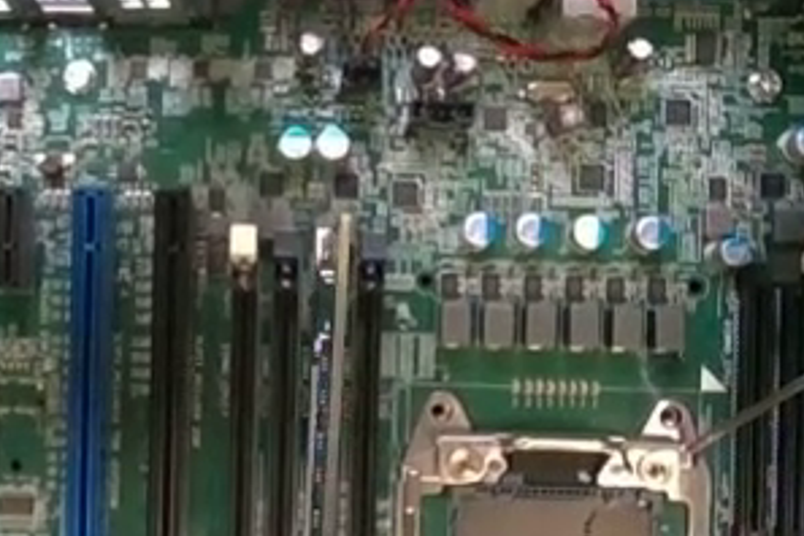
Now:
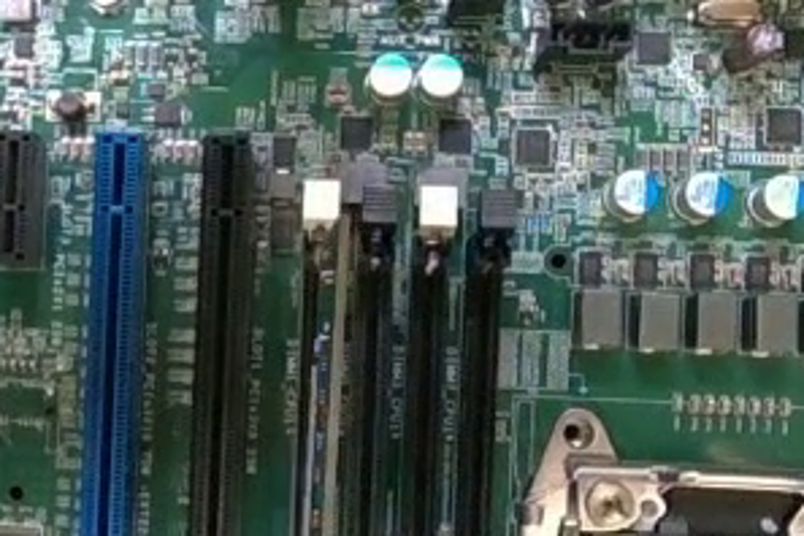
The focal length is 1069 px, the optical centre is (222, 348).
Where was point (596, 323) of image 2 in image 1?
[453, 327]
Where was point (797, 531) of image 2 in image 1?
[603, 481]
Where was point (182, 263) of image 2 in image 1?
[140, 286]
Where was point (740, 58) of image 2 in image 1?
[558, 125]
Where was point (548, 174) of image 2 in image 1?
[417, 215]
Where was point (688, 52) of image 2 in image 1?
[521, 121]
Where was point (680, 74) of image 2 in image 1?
[515, 138]
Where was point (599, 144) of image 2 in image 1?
[455, 192]
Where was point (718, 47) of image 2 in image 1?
[543, 117]
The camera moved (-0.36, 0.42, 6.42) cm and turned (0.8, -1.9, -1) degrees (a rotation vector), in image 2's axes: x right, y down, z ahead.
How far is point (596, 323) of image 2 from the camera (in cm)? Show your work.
Same point in image 1: (453, 327)
Lens distortion: small
With the camera's turn undone = (453, 327) rotated by (-0.8, 1.9, 1) degrees = (491, 346)
Disparity in x = 491 − 596 = -105 px
Pixels from centre = 491 − 222 = 269 px
Depth = (focal length × move right − pixels from centre × move ahead) / disparity = (1069 × (-0.36) − 269 × 6.42) / (-105) = (-384.84 − 1726.98) / (-105) = -2111.82 / (-105) = 20.1 cm
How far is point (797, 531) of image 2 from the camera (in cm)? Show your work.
Same point in image 1: (603, 481)
Lens distortion: small
With the camera's turn undone = (603, 481) rotated by (-0.8, 1.9, 1) degrees = (642, 505)
Disparity in x = 642 − 797 = -155 px
Pixels from centre = 642 − 222 = 420 px
Depth = (focal length × move right − pixels from centre × move ahead) / disparity = (1069 × (-0.36) − 420 × 6.42) / (-155) = (-384.84 − 2696.4) / (-155) = -3081.24 / (-155) = 19.9 cm
